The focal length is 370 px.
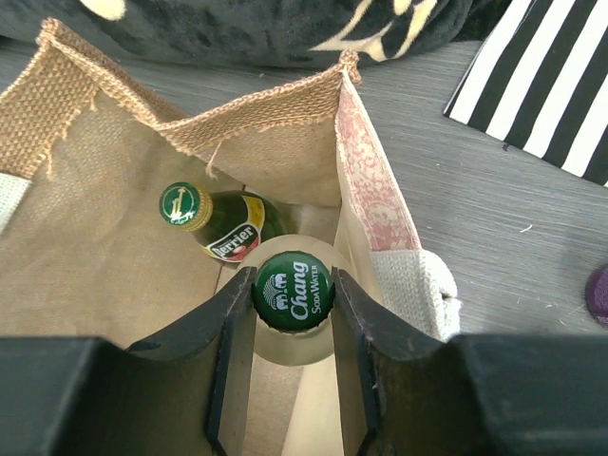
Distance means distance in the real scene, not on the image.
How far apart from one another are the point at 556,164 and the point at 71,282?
0.415 meters

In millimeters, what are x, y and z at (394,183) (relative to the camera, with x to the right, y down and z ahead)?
(33, -17, 129)

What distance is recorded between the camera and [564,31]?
14.07 inches

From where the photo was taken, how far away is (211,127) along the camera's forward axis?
14.8cm

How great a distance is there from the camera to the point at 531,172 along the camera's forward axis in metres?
0.354

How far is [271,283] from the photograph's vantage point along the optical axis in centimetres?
12.3

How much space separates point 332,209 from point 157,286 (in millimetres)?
174

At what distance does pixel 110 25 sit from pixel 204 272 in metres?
0.228

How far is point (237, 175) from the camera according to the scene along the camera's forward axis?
0.677 feet

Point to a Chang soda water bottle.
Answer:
[293,290]

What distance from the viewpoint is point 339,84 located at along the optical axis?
0.135 meters

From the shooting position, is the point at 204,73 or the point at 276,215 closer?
the point at 276,215

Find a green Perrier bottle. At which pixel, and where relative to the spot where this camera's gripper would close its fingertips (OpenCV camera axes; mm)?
[223, 228], offset (-47, -20, 98)

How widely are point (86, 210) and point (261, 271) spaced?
15.5cm

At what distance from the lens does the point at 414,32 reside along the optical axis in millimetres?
337

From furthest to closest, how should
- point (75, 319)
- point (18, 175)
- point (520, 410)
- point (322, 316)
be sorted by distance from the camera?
point (75, 319) → point (18, 175) → point (322, 316) → point (520, 410)

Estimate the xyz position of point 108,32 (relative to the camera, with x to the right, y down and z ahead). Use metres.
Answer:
(-0.164, -0.172, 0.319)

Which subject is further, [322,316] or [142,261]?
[142,261]

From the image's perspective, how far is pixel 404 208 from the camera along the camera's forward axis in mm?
129
